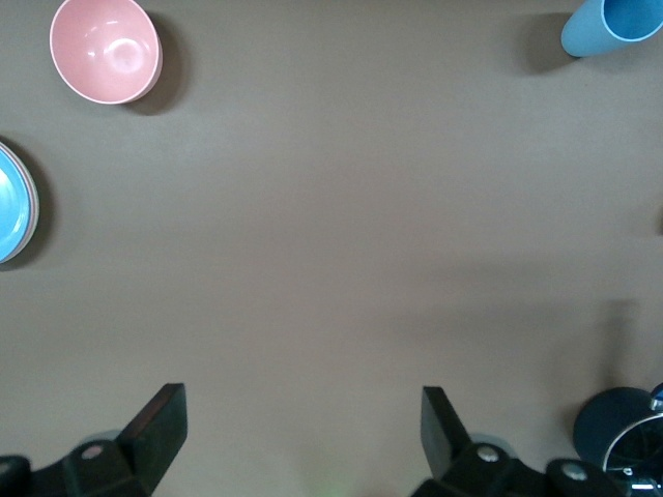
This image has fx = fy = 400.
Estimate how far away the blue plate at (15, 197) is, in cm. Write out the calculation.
Real span: about 12.7 cm
Edges: (15, 163), (15, 254)
Span in pixels = 254 - 163 = 91 px
Depth = focal length * real span / span in pixels = 400 * 12.7 / 91 = 55.8 cm
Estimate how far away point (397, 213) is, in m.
0.59
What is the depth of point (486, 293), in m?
0.61
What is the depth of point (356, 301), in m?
0.61
